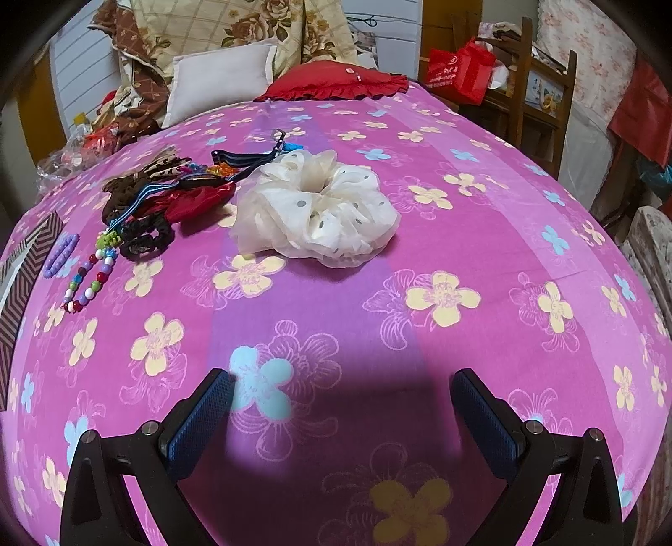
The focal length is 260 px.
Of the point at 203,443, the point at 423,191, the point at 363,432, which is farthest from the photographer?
the point at 423,191

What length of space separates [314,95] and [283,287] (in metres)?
0.558

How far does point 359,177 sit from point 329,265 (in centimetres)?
7.3

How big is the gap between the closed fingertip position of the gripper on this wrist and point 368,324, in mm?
28

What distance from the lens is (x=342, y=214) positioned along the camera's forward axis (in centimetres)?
13.3

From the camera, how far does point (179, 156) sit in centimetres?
30.0

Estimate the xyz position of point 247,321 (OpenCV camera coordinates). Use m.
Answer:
(-0.048, 0.012, 0.132)

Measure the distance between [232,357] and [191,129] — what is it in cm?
55.1

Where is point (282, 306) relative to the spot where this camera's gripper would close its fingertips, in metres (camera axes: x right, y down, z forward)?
(-0.031, -0.032, 0.008)

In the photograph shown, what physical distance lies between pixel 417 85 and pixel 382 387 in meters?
0.750

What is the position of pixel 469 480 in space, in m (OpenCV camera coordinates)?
(0.057, 0.079, 0.081)

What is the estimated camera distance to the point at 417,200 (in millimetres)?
196

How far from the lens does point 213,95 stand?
57.8cm

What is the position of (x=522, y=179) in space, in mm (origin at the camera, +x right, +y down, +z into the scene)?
(237, -152, 244)

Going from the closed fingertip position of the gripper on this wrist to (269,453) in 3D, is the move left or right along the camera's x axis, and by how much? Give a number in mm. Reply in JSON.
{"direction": "left", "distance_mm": 30}

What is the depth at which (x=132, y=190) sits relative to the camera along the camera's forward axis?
209 mm

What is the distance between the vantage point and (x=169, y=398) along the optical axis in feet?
0.342

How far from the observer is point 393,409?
0.104m

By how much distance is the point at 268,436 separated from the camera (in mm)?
97

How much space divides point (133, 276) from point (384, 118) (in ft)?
1.380

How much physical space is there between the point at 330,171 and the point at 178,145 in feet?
1.226

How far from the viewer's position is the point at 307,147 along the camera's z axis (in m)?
0.267

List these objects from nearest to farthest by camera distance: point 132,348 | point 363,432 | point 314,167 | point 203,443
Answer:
point 203,443
point 363,432
point 132,348
point 314,167

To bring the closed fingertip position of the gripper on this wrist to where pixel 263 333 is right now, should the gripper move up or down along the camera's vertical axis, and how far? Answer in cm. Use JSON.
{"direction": "up", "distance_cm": 1.9}

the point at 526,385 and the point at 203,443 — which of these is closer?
the point at 203,443

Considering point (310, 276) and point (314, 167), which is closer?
point (310, 276)
